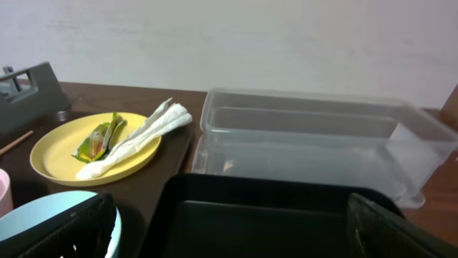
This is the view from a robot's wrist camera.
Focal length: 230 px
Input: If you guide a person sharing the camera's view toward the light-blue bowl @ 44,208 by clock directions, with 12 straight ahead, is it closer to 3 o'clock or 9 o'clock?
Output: 9 o'clock
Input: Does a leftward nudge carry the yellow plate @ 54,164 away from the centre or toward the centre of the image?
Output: away from the centre
